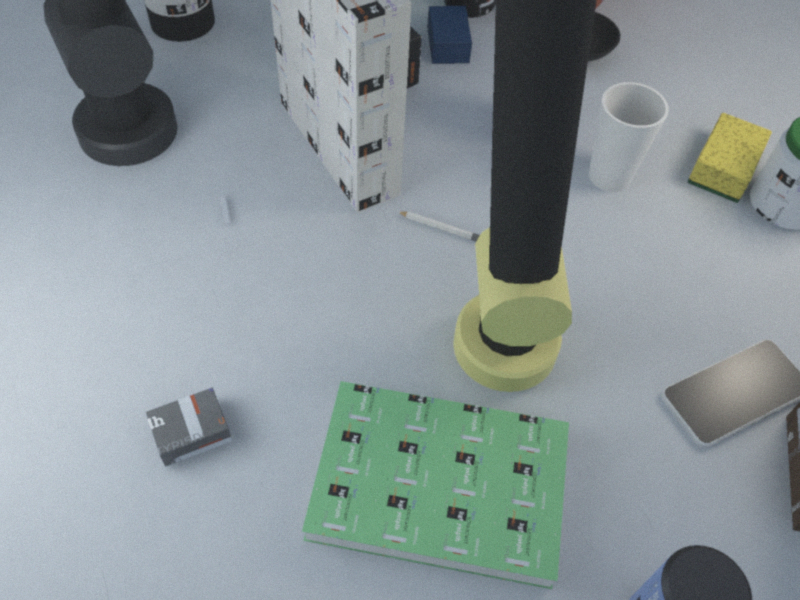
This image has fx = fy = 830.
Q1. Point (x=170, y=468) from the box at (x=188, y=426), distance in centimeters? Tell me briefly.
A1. Approximately 4.4cm.

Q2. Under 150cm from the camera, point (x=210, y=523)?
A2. yes

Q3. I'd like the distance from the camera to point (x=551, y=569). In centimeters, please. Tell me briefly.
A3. Close to 70.1cm.

